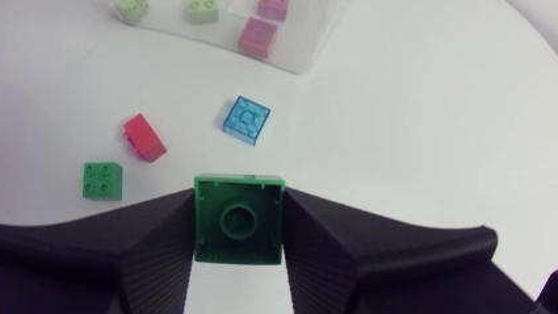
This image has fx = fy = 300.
[INFO] spatial distance the green brick at [238, 199] to the magenta brick at [273, 4]: 160 mm.
[INFO] distance from camera to the green brick at [238, 199]: 98 mm.
[INFO] grip width for the translucent blue brick at [247, 117]: 30 mm.
